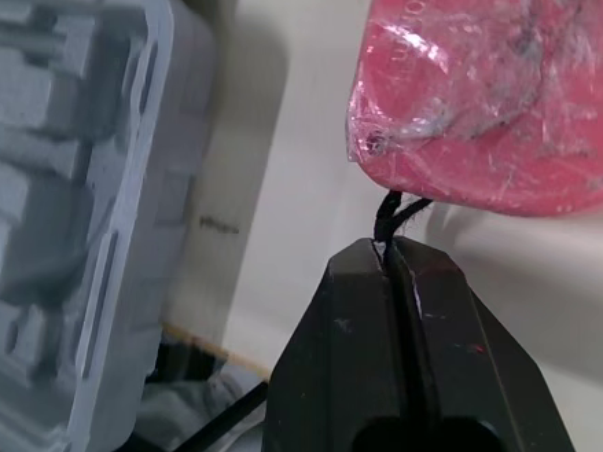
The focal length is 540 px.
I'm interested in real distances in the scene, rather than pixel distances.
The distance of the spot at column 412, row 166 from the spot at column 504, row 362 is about 0.035 m.
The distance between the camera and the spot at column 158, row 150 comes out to 0.119 m.
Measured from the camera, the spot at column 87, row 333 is 0.123 m away.
